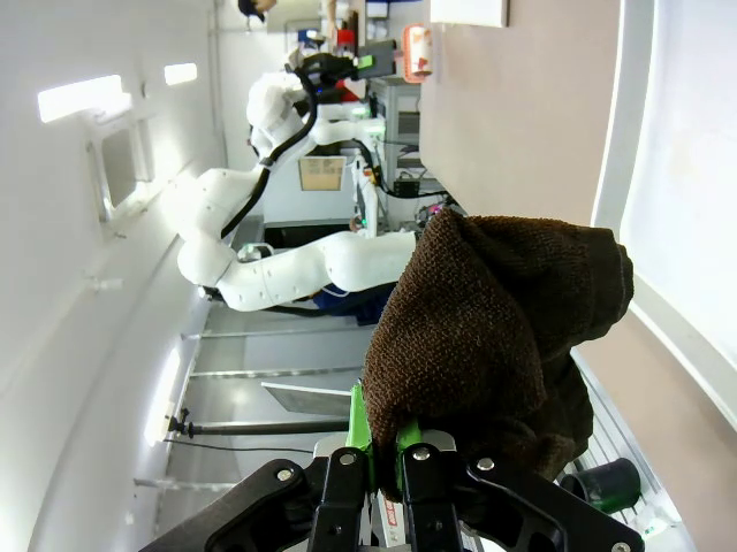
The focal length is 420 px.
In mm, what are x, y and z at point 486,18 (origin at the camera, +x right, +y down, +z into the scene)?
(168, -378, 498)

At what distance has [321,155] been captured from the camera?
3.108m

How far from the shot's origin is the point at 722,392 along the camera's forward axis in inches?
7.68

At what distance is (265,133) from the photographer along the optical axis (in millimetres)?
973

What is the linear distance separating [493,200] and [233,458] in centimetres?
314.1

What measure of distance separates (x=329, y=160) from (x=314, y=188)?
1.056 feet

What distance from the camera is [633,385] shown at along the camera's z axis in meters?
0.320

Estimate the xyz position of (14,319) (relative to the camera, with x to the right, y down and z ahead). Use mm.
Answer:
(-1618, 160, 1427)

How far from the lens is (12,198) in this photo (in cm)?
139.6

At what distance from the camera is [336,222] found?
5.760m

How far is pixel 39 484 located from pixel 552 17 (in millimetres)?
2456

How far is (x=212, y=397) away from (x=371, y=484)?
3852mm

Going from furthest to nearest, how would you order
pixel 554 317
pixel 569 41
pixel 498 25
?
pixel 498 25, pixel 569 41, pixel 554 317

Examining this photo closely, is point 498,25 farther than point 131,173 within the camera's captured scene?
No

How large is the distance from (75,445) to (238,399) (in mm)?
1813

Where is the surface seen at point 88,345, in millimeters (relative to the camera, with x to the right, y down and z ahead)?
(-1657, 364, 2084)

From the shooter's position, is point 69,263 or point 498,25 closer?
point 498,25

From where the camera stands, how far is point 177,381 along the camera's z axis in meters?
3.446

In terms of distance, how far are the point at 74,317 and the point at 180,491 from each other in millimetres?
1564

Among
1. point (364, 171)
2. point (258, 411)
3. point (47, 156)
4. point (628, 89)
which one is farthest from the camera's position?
point (258, 411)

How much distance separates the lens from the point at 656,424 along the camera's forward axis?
0.284 m

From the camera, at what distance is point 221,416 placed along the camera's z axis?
336.5 cm

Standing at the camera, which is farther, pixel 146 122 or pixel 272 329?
pixel 272 329
